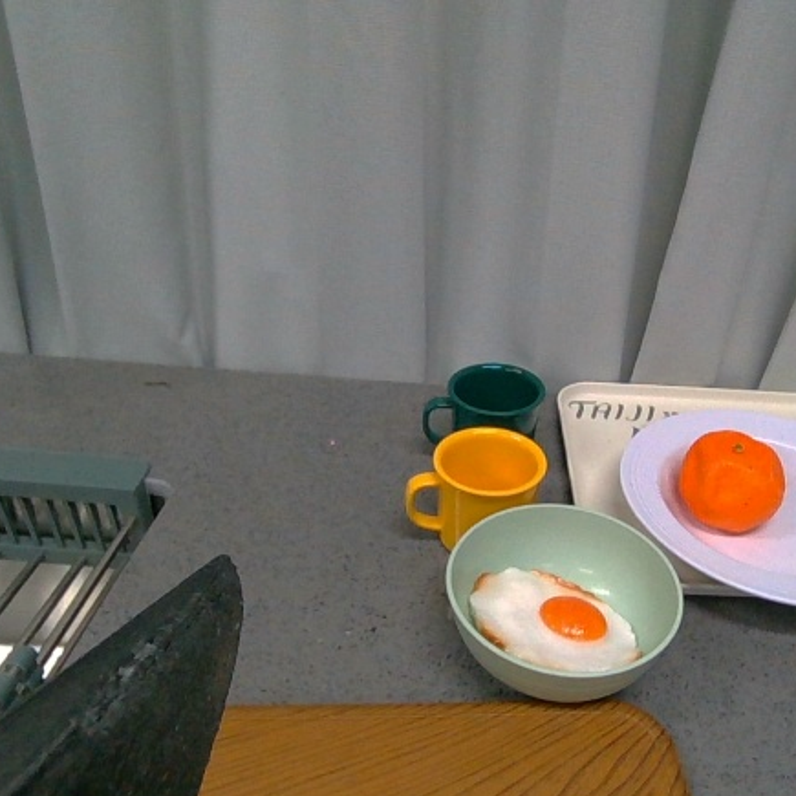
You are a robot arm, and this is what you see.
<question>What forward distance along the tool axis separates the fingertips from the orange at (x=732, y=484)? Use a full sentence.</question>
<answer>Only counting the approach direction, the orange at (x=732, y=484) is forward of the fingertip plane by 352mm.</answer>
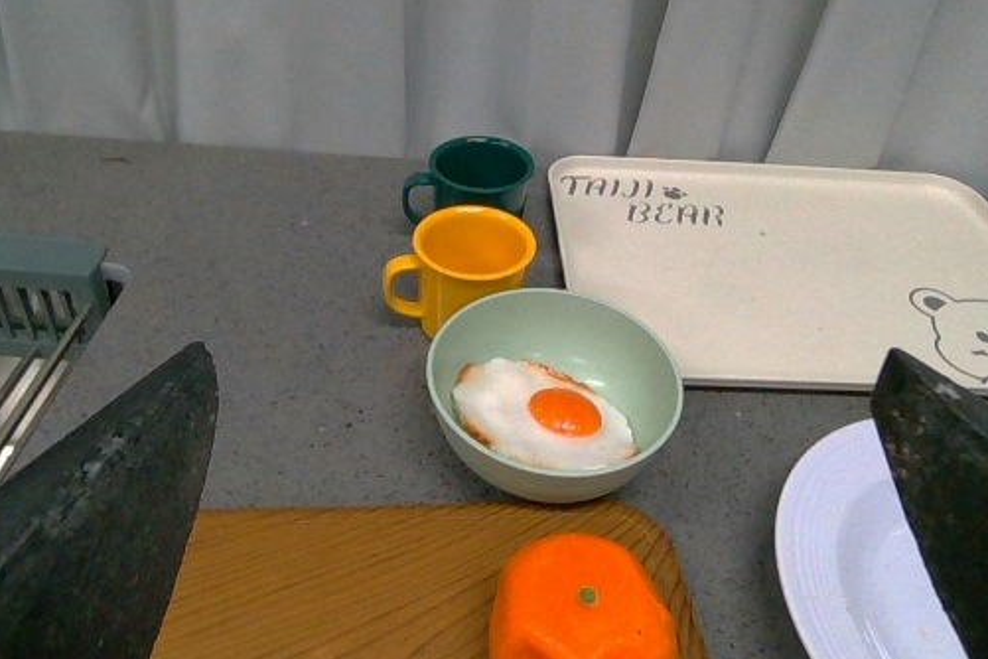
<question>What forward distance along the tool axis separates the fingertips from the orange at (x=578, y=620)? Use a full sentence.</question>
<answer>Only counting the approach direction, the orange at (x=578, y=620) is forward of the fingertip plane by 98mm.</answer>
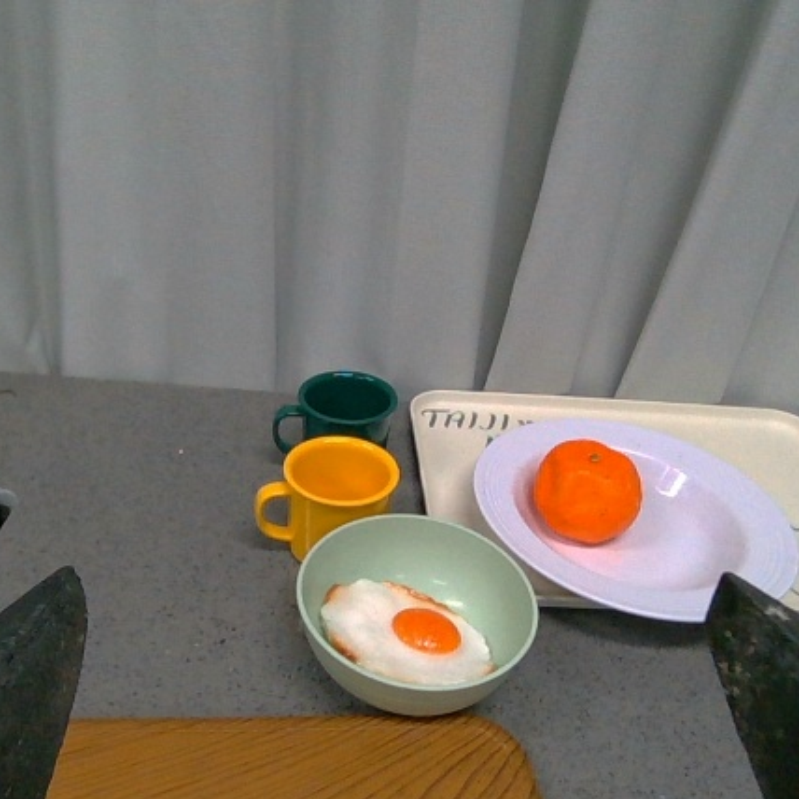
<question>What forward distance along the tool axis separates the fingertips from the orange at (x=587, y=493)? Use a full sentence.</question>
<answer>Only counting the approach direction, the orange at (x=587, y=493) is forward of the fingertip plane by 353mm.</answer>
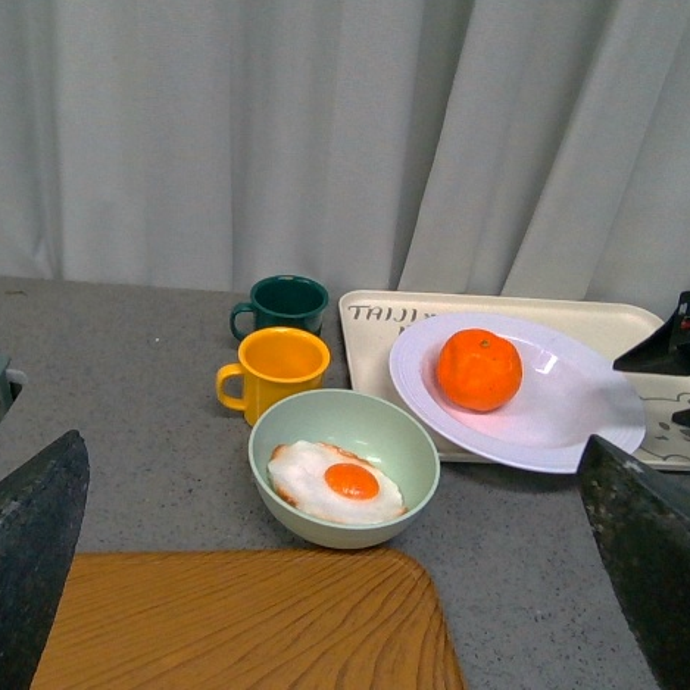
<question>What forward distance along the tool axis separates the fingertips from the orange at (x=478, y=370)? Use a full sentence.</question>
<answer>Only counting the approach direction, the orange at (x=478, y=370) is forward of the fingertip plane by 354mm.</answer>
